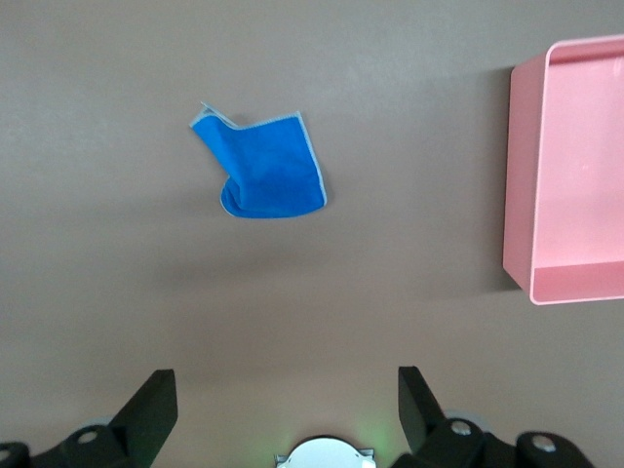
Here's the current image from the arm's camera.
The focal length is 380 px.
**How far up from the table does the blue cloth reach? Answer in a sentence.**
It stands 7.2 centimetres high.

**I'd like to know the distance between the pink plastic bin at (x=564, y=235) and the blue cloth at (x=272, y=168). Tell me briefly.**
Best guess: 45.5 centimetres.

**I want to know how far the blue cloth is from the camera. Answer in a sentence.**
I'd say 53.5 centimetres.

